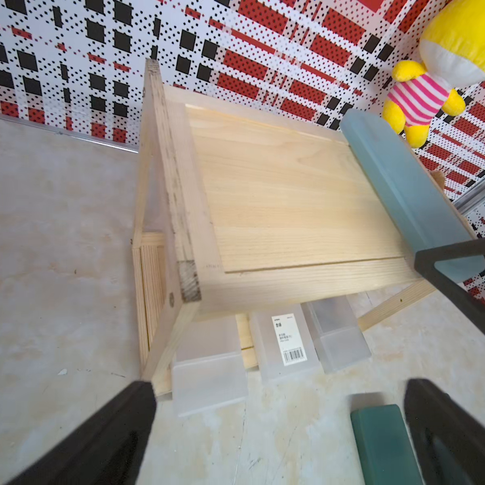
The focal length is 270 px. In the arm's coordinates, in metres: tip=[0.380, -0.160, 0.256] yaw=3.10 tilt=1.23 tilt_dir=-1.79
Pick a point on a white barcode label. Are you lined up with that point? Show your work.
White barcode label: pixel (286, 329)
Going straight down, the gripper lands at: (166, 457)
Error right in the image ≈ 0.105 m
Error up in the image ≈ 0.120 m
Image right, in the arm's axes = (cos(yaw), sin(yaw)) = (cos(3.10), sin(3.10)) = (-0.999, 0.042)
Image up, in the arm's axes = (-sin(yaw), cos(yaw)) = (-0.042, -0.999)
Move = error right × image right + error up × image up = 0.105 × (-0.999, 0.042) + 0.120 × (-0.042, -0.999) = (-0.110, -0.115) m
Goal = tip + move = (0.380, -0.160) + (-0.110, -0.115) = (0.270, -0.275) m
Distance to move = √((-0.110)² + (-0.115)²) = 0.159 m
Lined up (within 0.02 m)? 0.159 ≥ 0.02, so no
